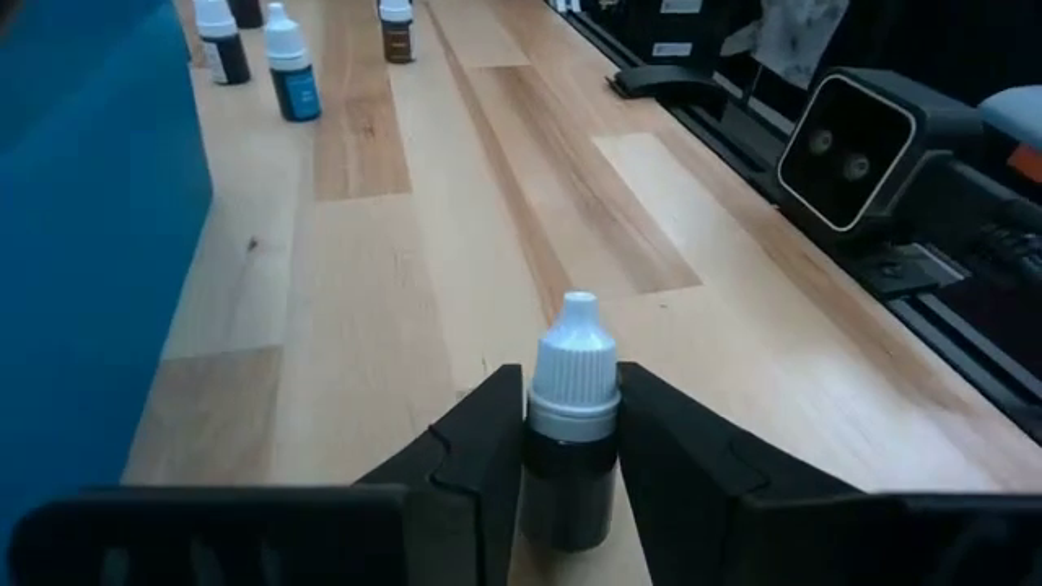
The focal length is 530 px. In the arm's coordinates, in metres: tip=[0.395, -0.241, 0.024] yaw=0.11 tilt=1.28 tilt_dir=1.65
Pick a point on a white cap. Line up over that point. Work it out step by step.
White cap: pixel (573, 352)
Going straight down, the gripper lands at: (573, 390)
Error right in the picture ≈ -0.003 m
Error up in the picture ≈ -0.007 m (as if seen from straight overhead; perspective puts the point's pixel above the landing spot)
Picture right, in the arm's axes = (cos(yaw), sin(yaw)) = (cos(0.11), sin(0.11)) = (0.994, 0.110)
Picture up, in the arm's axes = (-sin(yaw), cos(yaw)) = (-0.110, 0.994)
Move = error right · picture right + error up · picture up = -0.003 · (0.994, 0.110) + (-0.007) · (-0.110, 0.994) = (-0.002, -0.007) m
Goal = tip + move = (0.395, -0.241) + (-0.002, -0.007) = (0.393, -0.248) m
Length of the move = √((-0.002)² + (-0.007)²) = 0.007 m
Lined up to begin with (within 0.02 m)? 0.007 < 0.02, so yes
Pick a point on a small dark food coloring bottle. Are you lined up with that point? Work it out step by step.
Small dark food coloring bottle: pixel (567, 472)
Going straight down, the gripper lands at: (573, 390)
Error right in the picture ≈ -0.003 m
Error up in the picture ≈ -0.018 m
Picture right, in the arm's axes = (cos(yaw), sin(yaw)) = (cos(0.11), sin(0.11)) = (0.994, 0.110)
Picture up, in the arm's axes = (-sin(yaw), cos(yaw)) = (-0.110, 0.994)
Move = error right · picture right + error up · picture up = -0.003 · (0.994, 0.110) + (-0.018) · (-0.110, 0.994) = (-0.001, -0.018) m
Goal = tip + move = (0.395, -0.241) + (-0.001, -0.018) = (0.394, -0.259) m
Length of the move = √((-0.001)² + (-0.018)²) = 0.018 m
Lined up (within 0.02 m)? 0.018 < 0.02, so yes
